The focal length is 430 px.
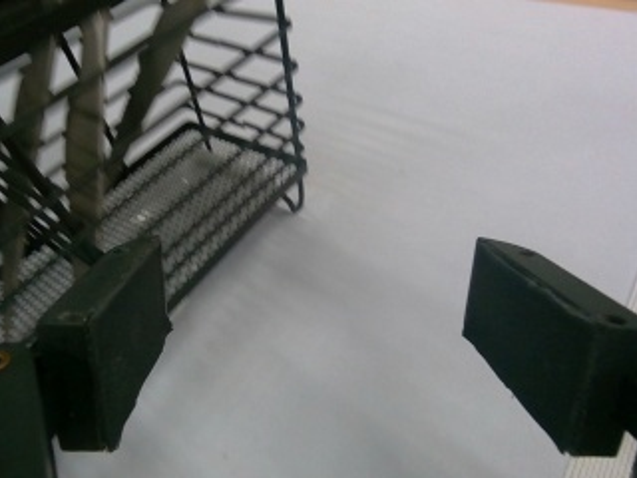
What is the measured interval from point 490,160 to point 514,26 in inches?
6.44

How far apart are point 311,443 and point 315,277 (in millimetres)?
70

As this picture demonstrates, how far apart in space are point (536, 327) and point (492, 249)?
0.019m

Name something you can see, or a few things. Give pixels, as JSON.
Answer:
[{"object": "caddy wall", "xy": [255, 120]}]

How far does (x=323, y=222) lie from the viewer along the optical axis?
21.7 cm

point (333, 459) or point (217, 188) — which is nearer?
point (333, 459)

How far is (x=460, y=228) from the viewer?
0.209 meters

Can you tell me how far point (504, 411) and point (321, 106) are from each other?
0.679 feet

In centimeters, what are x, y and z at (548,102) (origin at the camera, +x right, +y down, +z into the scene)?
(13.7, -8.2, 27.1)

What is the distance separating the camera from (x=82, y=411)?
6.4 centimetres

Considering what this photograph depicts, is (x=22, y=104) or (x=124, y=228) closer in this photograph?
(x=22, y=104)

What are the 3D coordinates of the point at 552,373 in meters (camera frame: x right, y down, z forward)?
(0.039, 0.023, 0.077)

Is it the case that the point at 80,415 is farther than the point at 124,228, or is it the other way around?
the point at 124,228

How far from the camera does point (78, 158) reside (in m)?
0.142

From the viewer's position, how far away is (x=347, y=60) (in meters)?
0.324

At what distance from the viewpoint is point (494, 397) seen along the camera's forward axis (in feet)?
0.516

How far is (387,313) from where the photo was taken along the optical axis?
0.596 feet

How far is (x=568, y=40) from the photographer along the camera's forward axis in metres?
0.318
